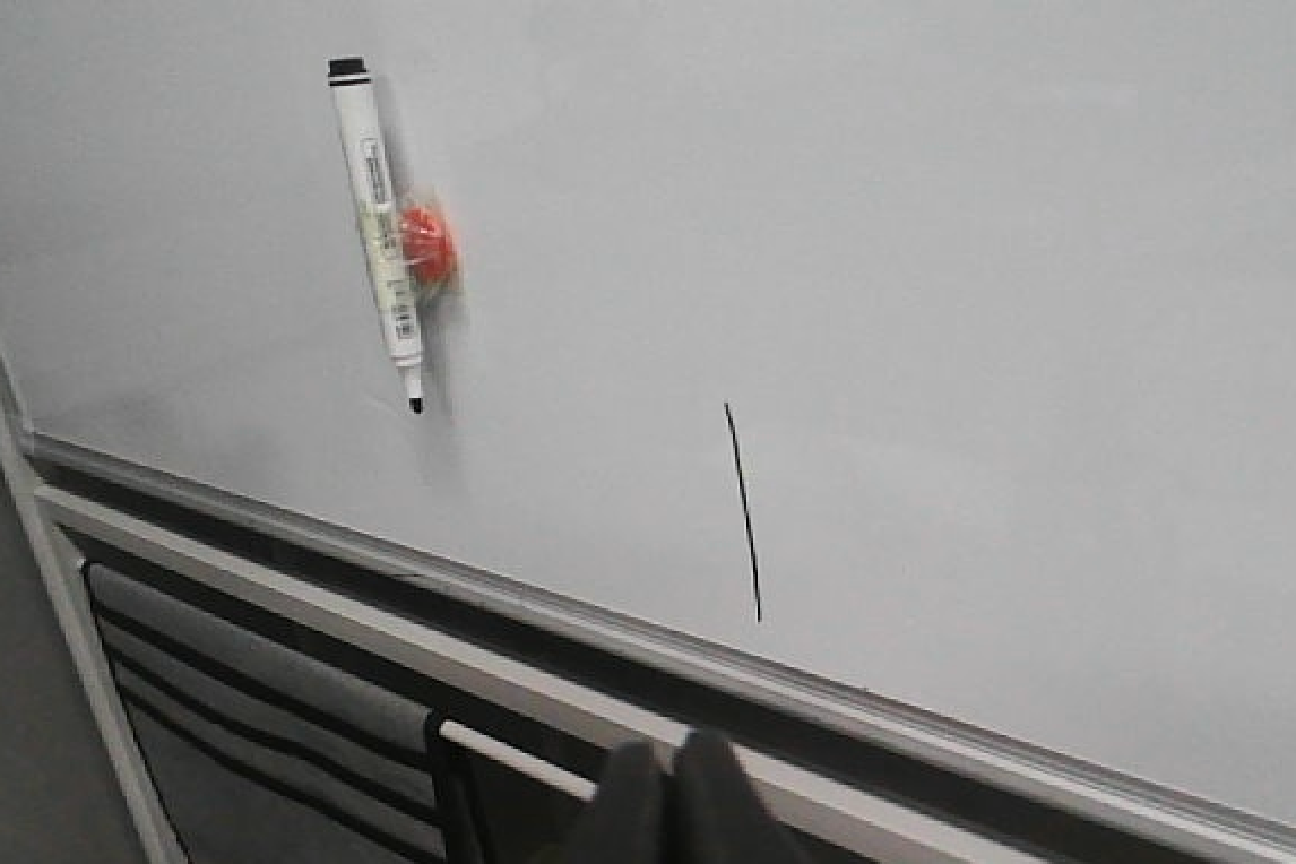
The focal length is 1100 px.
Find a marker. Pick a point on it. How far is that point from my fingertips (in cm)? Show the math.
Where the fingertips would meet: at (682, 819), depth ≈ 11.7 cm
Marker: at (363, 145), depth ≈ 41.4 cm
Forward = object depth - fingertip depth = 41.4 - 11.7 = 29.7 cm
Right of the fingertips ≈ -11.7 cm
Down from the fingertips ≈ -17.0 cm
Distance = √(forward² + right² + down²) = √(29.7² + (-11.7)² + (-17.0)²) = 36.2 cm
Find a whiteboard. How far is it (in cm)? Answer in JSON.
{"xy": [1025, 277], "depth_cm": 30.3}
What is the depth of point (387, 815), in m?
0.66
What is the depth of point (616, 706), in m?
0.49
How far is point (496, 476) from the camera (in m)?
0.48
